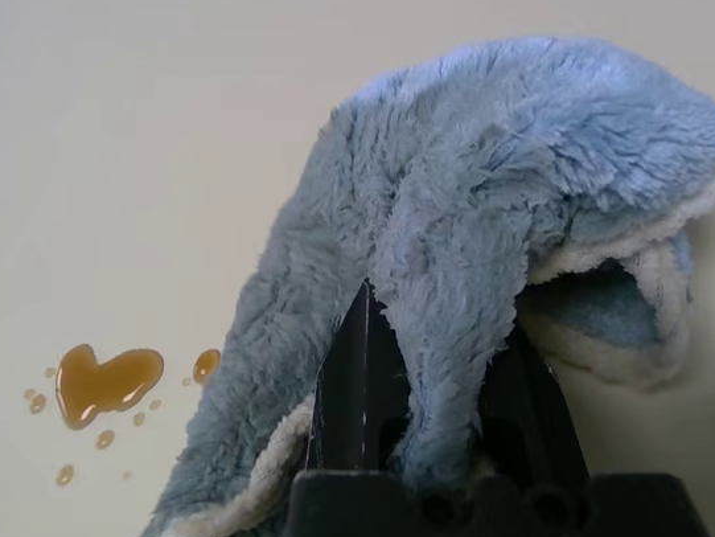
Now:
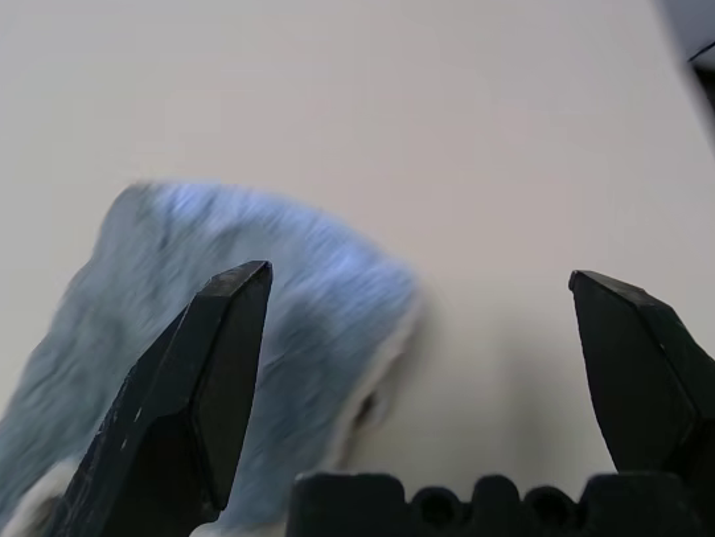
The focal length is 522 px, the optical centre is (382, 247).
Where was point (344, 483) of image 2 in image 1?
on the gripper
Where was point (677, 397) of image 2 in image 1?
on the gripper
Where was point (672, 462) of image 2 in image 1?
on the gripper
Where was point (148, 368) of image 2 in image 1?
on the gripper
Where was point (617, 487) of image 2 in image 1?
on the gripper
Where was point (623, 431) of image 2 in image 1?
on the gripper
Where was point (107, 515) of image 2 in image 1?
on the gripper
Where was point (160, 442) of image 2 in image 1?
on the gripper
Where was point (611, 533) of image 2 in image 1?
on the gripper
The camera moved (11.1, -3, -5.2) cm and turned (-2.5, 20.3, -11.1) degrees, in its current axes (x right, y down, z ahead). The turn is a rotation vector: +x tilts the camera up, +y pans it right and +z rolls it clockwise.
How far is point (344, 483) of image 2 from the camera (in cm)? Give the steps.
In image 1: it moves with the camera, so can't triangulate
Estimated depth ≈ 6.3 cm
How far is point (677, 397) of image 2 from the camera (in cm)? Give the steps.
In image 1: it moves with the camera, so can't triangulate
Estimated depth ≈ 8.2 cm
